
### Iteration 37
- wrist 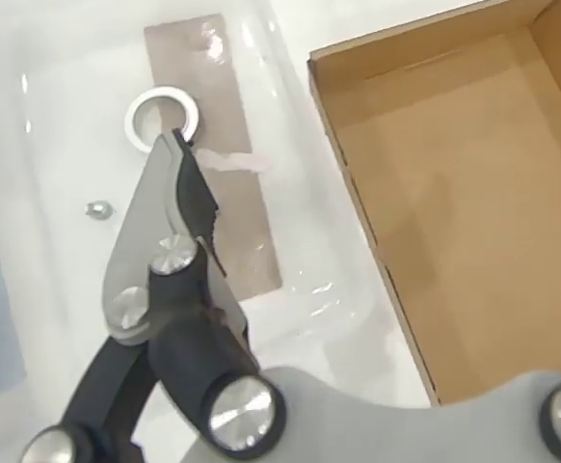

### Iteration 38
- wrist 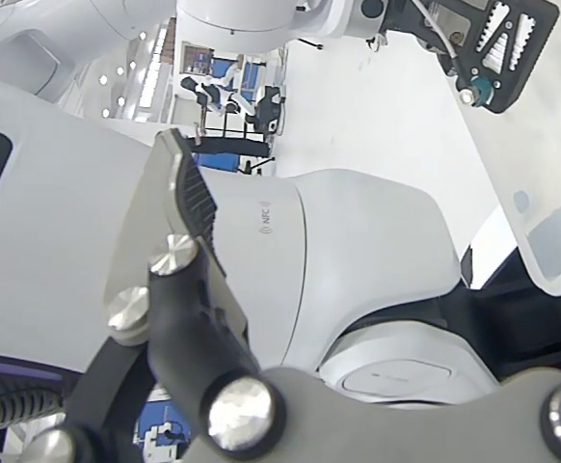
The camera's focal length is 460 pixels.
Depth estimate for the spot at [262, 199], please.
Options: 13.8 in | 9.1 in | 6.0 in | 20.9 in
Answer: 20.9 in
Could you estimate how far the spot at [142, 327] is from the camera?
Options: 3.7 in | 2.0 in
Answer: 3.7 in
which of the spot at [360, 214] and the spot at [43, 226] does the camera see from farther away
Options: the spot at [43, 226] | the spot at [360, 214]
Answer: the spot at [360, 214]
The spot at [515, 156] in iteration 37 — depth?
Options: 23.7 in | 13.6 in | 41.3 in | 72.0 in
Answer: 13.6 in
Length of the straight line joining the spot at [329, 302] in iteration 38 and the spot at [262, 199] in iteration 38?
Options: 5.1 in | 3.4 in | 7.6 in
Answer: 5.1 in
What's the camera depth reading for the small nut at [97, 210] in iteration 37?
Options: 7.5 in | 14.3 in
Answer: 14.3 in
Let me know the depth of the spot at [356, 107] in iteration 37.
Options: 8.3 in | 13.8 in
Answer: 13.8 in
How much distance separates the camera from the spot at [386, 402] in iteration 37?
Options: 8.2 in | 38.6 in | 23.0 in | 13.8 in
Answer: 13.8 in
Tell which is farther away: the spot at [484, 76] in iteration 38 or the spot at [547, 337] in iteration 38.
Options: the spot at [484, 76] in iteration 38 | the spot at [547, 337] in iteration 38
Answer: the spot at [547, 337] in iteration 38
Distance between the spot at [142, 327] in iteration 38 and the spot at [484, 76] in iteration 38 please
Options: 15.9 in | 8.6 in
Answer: 8.6 in
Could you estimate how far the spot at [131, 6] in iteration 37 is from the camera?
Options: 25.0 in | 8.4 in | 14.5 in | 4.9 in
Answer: 14.5 in
